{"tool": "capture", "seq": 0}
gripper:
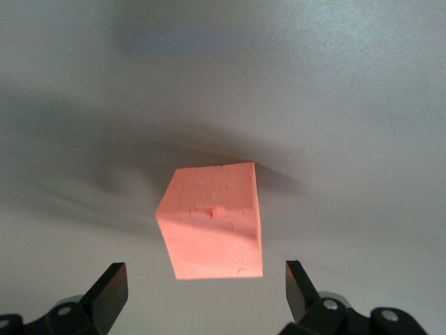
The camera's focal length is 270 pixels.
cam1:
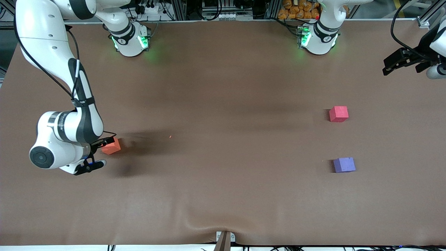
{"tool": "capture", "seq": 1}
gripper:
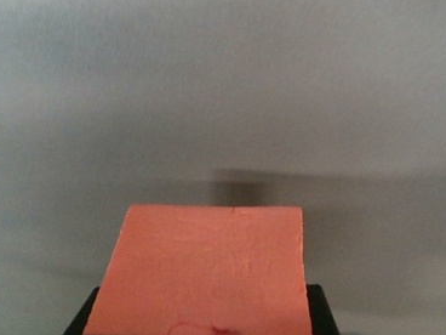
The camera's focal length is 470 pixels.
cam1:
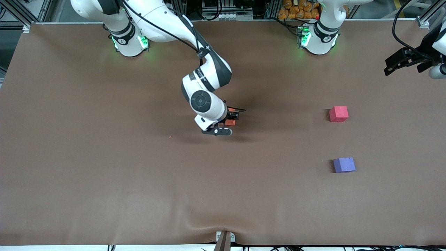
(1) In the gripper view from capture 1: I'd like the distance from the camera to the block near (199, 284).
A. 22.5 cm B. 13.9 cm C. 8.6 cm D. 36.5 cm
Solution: B.
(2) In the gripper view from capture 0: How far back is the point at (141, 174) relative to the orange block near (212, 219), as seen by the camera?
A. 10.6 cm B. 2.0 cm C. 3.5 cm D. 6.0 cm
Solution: D.
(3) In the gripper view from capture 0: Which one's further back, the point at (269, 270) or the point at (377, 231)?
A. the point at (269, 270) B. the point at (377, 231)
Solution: A.
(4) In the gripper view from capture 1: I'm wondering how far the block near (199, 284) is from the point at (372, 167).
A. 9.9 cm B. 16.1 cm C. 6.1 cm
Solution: A.
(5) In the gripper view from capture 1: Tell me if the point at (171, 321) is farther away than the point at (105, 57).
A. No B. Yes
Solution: A.
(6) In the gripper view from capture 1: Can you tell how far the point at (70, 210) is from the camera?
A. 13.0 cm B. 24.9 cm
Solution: B.
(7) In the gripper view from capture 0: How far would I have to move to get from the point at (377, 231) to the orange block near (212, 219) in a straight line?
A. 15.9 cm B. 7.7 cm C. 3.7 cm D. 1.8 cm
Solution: A.
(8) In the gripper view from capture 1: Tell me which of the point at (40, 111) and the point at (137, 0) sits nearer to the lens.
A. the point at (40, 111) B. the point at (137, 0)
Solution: B.
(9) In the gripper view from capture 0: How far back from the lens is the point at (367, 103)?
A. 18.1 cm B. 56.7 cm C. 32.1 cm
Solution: A.
